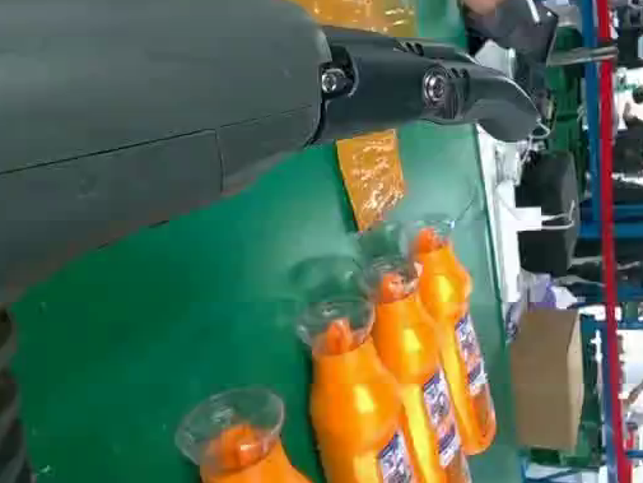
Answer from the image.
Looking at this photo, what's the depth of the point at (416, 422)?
Looks like 53.8 cm.

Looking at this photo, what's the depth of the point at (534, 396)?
Looks like 105.3 cm.

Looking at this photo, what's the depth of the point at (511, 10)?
Looks like 90.4 cm.

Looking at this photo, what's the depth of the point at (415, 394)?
Looks like 53.5 cm.

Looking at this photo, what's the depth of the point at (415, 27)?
Looks like 73.2 cm.

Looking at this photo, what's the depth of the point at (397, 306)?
Looks like 53.3 cm.

